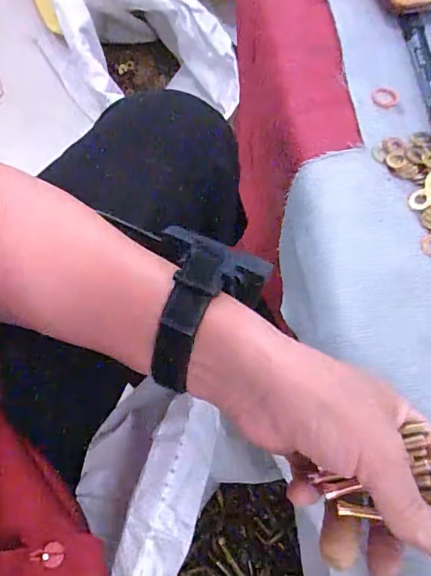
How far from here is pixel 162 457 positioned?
309 mm

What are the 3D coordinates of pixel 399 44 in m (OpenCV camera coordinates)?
(0.144, -0.191, 0.358)

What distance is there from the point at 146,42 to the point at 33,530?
848 millimetres

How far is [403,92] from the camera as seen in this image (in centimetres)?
35.3

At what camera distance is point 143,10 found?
67.8 centimetres

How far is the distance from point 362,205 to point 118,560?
0.933ft

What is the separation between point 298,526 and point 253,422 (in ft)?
0.735

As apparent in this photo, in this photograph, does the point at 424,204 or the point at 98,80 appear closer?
the point at 424,204

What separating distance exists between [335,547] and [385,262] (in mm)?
178

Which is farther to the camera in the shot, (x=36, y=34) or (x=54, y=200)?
(x=36, y=34)

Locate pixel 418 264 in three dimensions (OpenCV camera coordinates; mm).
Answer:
(139, -16, 312)

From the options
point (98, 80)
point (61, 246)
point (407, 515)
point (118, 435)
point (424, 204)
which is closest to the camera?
point (407, 515)

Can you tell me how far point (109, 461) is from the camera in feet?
1.148

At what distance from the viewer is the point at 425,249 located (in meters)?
0.315

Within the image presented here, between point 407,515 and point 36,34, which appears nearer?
point 407,515

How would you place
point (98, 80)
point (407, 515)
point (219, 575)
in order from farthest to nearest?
point (98, 80) → point (219, 575) → point (407, 515)

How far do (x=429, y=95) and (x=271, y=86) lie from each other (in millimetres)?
148

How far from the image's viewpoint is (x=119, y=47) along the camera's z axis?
0.885 m

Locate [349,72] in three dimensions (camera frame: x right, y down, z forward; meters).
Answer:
(0.108, -0.173, 0.366)

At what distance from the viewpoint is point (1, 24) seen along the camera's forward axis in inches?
35.67

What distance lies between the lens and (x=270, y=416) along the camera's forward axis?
9.00 inches

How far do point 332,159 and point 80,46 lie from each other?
1.414ft

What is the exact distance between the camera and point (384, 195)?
32.8 cm
